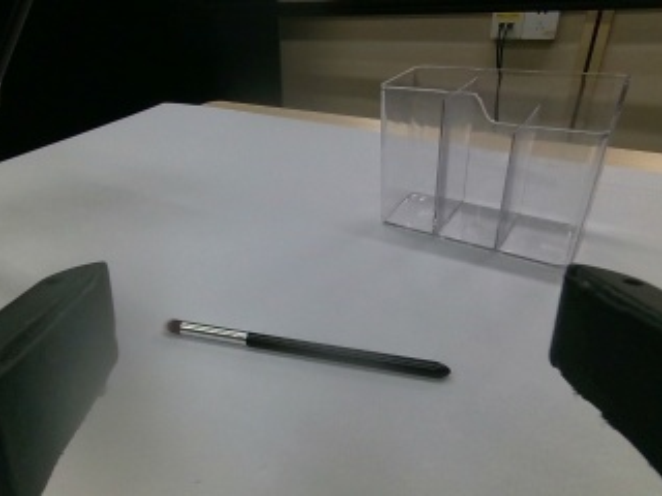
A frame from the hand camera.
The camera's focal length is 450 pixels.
farther object (pixel (x=329, y=131) | pixel (x=632, y=362)) - Pixel (x=329, y=131).
camera proximity pixel (x=174, y=346) vs pixel (x=437, y=470) - Pixel (x=437, y=470).
pixel (x=135, y=350) range from camera - 238 mm.
pixel (x=648, y=249) distance from viewpoint - 296 mm.
pixel (x=87, y=280) observed depth - 69 mm.
